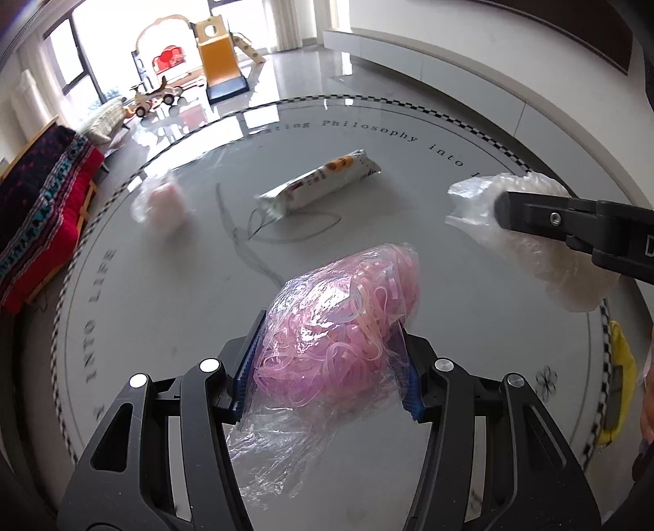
camera-to-small bag seen at (160, 200) distance: 25cm
the pink bag seen at (348, 327) camera range: 8cm
point (336, 317) observed depth: 8cm
farther from camera (the bench seen at (470, 327) vs the snack wrapper seen at (323, 184)): the snack wrapper
